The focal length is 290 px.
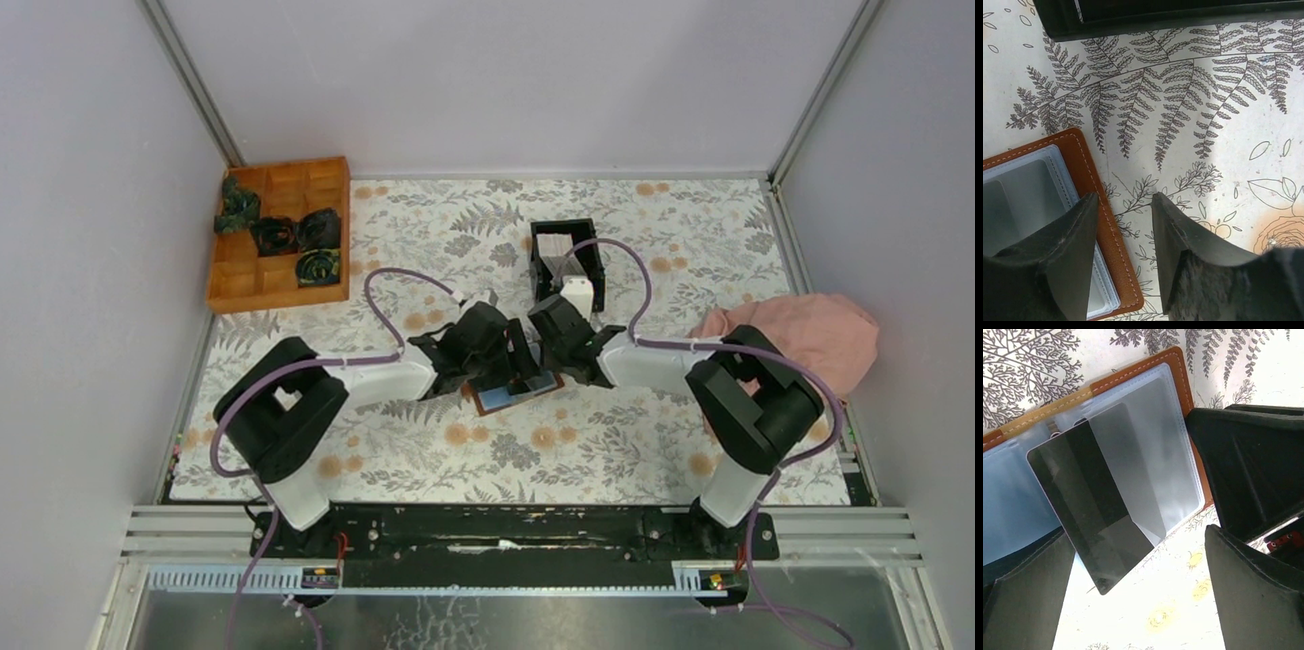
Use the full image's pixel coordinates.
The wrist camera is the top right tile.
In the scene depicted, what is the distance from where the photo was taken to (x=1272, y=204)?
0.503ft

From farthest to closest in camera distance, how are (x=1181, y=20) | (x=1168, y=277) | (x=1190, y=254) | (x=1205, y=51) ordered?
(x=1205, y=51) > (x=1181, y=20) > (x=1168, y=277) > (x=1190, y=254)

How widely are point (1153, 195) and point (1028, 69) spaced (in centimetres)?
9.0

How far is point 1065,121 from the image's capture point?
14.8 cm

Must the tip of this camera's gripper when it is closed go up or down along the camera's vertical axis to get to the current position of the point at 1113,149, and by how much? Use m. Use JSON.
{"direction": "up", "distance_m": 0.026}

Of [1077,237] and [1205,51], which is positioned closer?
[1077,237]

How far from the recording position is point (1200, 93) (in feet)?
0.47

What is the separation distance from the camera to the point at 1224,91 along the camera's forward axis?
0.14 meters

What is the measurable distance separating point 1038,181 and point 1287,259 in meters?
0.14

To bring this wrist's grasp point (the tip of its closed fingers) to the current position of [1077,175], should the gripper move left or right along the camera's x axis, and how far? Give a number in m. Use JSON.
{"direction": "left", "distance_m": 0.025}

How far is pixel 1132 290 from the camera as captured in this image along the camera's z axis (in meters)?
0.16

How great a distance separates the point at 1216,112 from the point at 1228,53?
0.03 metres

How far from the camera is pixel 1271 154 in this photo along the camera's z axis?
0.15m

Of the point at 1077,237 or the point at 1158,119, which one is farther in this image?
the point at 1158,119

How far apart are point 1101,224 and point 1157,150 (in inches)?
1.97

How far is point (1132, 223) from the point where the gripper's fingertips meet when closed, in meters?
0.02

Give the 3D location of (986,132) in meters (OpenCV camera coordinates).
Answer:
(-0.084, -0.015, 0.149)

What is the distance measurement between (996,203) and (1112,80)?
0.291ft

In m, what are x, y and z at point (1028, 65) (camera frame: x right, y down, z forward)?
(-0.058, -0.048, 0.144)

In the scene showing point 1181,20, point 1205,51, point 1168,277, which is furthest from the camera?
point 1205,51

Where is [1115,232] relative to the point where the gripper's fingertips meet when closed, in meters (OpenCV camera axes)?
(-0.006, 0.019, 0.007)

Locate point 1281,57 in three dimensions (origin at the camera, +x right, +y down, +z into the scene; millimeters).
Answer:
(66, -49, 142)

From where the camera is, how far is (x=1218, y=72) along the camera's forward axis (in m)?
0.14

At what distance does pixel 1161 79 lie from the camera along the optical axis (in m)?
0.14

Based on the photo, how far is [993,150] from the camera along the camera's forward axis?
15.1 cm

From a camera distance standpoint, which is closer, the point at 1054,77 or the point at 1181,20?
the point at 1181,20

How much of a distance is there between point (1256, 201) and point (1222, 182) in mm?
21
